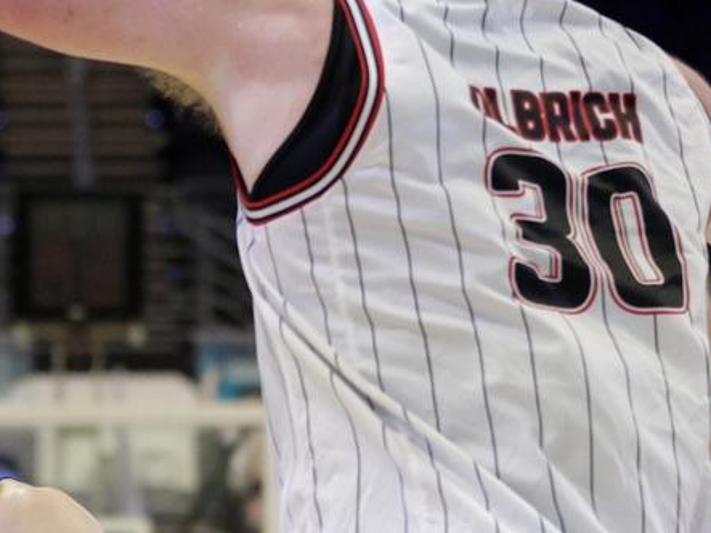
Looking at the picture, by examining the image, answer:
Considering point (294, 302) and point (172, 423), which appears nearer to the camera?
point (294, 302)

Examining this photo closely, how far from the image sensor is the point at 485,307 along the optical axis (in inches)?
95.3

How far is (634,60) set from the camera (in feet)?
8.81

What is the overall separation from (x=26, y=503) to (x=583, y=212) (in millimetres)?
1535

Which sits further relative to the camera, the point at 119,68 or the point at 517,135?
the point at 119,68

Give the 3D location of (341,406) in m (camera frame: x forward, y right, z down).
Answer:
(2.43, -0.01, 0.15)

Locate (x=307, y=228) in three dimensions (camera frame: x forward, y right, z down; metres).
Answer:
(2.45, -0.05, -0.04)

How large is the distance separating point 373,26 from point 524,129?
0.65 feet

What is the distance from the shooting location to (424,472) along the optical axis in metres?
2.38

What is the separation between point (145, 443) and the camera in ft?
39.7

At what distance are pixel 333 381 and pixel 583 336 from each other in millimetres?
265

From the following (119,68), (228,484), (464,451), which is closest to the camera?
(464,451)

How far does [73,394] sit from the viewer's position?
1311 cm

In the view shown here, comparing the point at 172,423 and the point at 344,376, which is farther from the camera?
the point at 172,423

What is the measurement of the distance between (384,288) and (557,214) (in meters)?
0.21

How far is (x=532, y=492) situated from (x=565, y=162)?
1.22ft

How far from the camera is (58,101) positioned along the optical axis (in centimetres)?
1956

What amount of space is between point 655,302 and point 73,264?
10587 mm

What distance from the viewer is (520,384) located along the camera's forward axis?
2.41m

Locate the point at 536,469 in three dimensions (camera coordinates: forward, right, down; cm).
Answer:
(239, 18, 21)

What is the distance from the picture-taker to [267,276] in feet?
8.21

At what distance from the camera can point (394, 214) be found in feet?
7.98

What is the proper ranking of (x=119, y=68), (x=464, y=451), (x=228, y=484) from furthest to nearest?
1. (x=119, y=68)
2. (x=228, y=484)
3. (x=464, y=451)
